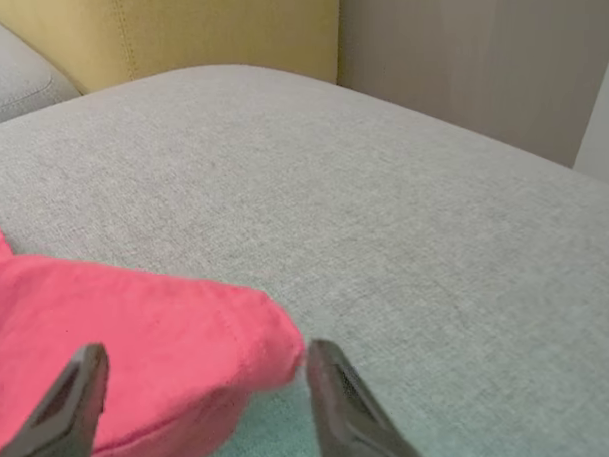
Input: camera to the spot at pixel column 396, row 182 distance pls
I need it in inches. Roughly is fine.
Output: Roughly 11 in from the viewpoint.
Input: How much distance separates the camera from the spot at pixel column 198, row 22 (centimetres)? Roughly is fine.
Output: It's about 56 cm away.
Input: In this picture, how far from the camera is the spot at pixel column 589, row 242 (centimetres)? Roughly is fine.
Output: Roughly 23 cm from the viewpoint.
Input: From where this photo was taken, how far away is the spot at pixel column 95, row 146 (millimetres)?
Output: The camera is 317 mm from the spot at pixel column 95, row 146.
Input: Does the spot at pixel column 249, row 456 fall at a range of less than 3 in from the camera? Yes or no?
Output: No.
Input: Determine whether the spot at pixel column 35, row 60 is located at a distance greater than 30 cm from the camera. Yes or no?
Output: Yes.
